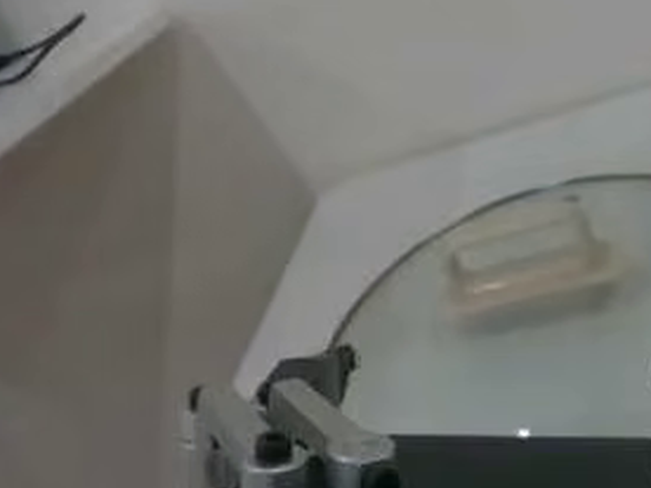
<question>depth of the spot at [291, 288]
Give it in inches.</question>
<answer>About 24.0 in.</answer>
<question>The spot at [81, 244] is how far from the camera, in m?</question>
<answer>About 0.862 m.</answer>
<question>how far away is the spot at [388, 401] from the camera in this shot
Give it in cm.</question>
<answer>About 45.1 cm.</answer>
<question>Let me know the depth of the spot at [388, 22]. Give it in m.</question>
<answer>About 0.650 m.</answer>
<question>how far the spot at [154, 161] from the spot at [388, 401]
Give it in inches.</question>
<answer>About 16.6 in.</answer>
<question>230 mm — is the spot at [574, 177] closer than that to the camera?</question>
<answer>No.</answer>
